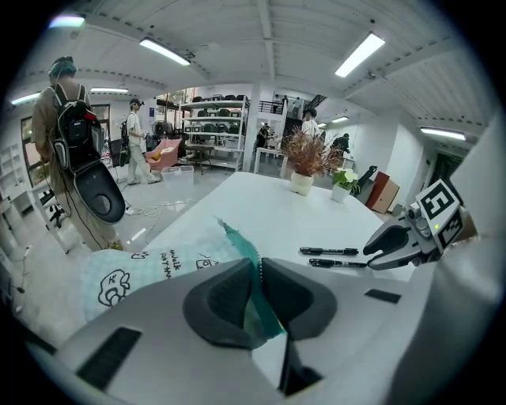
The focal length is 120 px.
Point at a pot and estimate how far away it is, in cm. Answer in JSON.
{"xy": [301, 183], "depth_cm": 45.4}
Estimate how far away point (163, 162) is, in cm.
203.7
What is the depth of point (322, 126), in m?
4.76
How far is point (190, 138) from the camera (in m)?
3.59
